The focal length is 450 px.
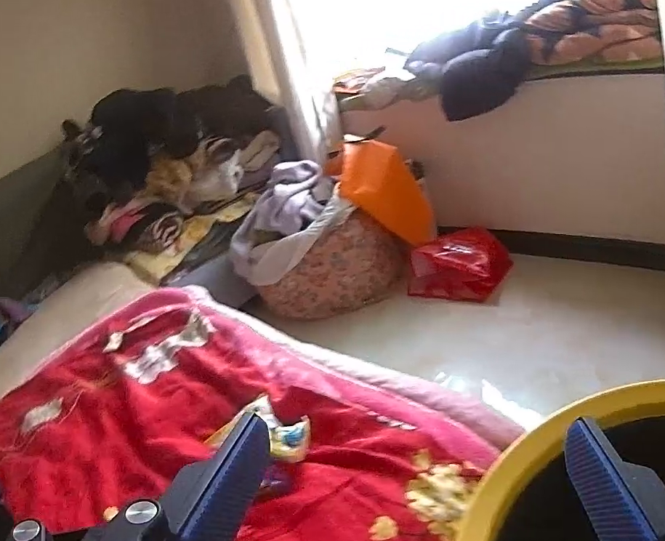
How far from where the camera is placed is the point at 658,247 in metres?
1.13

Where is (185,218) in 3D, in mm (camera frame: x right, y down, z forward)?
(-616, -219, 1784)

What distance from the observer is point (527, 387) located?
3.224 ft

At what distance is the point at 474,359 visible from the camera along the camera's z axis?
115.1 centimetres

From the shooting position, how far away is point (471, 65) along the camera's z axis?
4.212 ft

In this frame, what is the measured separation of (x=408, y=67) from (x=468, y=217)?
2.159ft

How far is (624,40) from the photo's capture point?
3.011ft

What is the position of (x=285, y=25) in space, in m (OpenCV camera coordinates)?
(-0.241, -1.030, 1.682)

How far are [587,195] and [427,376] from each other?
2.557ft

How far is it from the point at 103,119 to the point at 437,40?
138.7cm

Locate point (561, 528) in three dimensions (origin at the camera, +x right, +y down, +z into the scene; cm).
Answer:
(15.9, 18.8, 25.3)

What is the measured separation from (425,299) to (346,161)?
21.71 inches

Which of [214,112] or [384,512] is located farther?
[214,112]

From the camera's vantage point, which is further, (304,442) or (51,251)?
(51,251)

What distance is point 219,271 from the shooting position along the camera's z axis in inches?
69.73

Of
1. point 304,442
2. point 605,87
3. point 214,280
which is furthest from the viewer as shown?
point 214,280

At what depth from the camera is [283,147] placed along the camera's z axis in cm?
193.5

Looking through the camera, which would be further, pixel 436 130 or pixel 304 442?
pixel 436 130

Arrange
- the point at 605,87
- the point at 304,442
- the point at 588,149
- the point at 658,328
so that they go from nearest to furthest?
the point at 304,442
the point at 658,328
the point at 605,87
the point at 588,149

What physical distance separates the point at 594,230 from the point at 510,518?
52.76 inches

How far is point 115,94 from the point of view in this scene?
178.7 cm

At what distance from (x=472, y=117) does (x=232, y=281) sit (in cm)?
110.8

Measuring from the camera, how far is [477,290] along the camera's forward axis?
140.6cm
